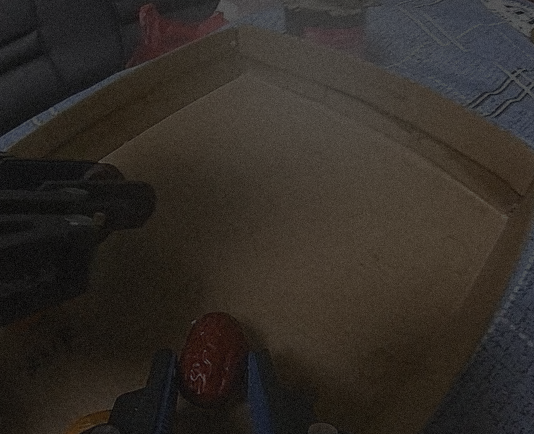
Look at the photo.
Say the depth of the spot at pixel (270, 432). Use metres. roughly 0.078 m
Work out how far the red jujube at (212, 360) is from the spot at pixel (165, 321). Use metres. roughly 0.038 m
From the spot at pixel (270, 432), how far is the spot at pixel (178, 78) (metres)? roughly 0.208 m
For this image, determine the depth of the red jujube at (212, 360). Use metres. roughly 0.110 m
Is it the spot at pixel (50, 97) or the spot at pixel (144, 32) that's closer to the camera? the spot at pixel (144, 32)
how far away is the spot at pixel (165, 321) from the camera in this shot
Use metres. roughly 0.140 m
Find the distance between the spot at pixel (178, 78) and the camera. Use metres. roughly 0.227 m
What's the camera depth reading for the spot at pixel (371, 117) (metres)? roughly 0.211 m
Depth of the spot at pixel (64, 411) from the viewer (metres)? roughly 0.114 m
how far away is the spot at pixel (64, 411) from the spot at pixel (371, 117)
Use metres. roughly 0.208 m
